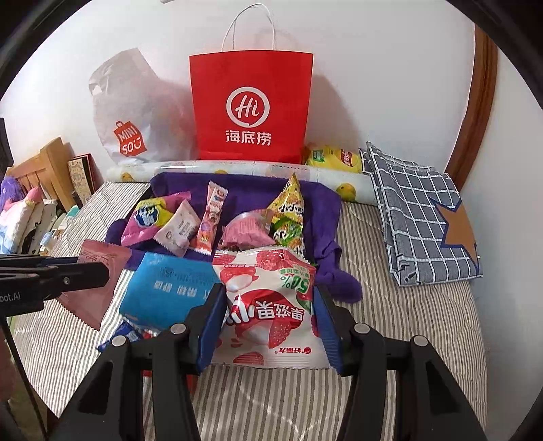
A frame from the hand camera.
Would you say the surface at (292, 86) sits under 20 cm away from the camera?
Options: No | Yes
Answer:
No
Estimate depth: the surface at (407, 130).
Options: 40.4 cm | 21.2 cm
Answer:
40.4 cm
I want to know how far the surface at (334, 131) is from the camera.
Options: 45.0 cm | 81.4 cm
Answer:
45.0 cm
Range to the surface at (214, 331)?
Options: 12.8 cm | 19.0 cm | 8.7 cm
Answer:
8.7 cm
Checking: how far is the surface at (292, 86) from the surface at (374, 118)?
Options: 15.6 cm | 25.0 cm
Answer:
25.0 cm
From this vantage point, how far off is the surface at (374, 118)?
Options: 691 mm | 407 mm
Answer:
407 mm
